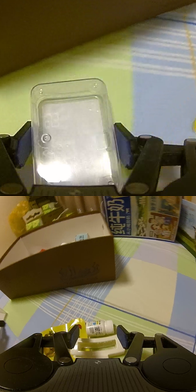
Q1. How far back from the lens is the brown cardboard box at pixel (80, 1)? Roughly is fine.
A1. 6 in

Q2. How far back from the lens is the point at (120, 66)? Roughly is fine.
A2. 8 in

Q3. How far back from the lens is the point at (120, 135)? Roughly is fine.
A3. 5 in

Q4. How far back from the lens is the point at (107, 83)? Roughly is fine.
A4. 8 in

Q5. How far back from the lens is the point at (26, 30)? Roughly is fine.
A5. 6 in

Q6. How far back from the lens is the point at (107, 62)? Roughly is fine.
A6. 8 in

